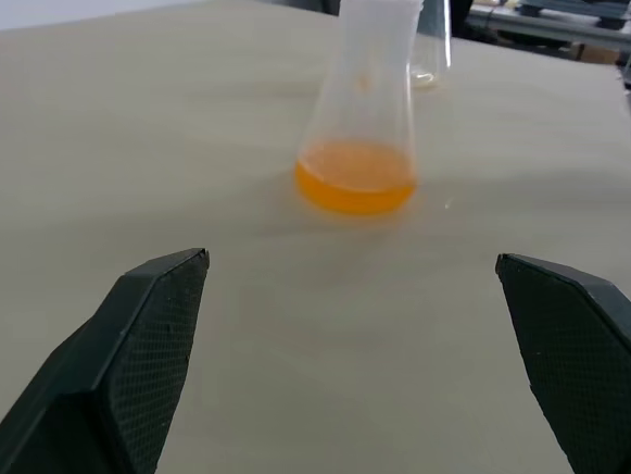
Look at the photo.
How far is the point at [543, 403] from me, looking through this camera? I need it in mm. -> 81 mm
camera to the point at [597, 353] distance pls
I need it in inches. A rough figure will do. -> 3 in
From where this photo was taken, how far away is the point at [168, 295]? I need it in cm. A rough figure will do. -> 8 cm
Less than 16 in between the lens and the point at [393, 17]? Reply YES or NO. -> YES
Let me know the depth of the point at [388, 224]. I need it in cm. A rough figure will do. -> 29 cm
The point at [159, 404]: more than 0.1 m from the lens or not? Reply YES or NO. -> NO
